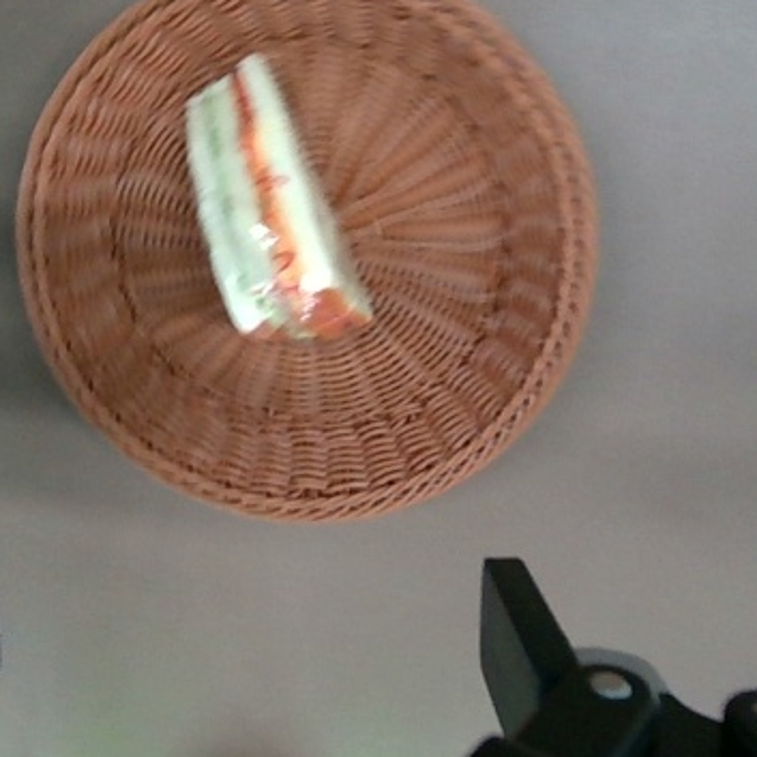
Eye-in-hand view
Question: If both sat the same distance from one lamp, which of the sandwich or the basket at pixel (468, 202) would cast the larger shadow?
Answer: The basket

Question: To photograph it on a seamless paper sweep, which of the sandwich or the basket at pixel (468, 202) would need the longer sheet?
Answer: The basket

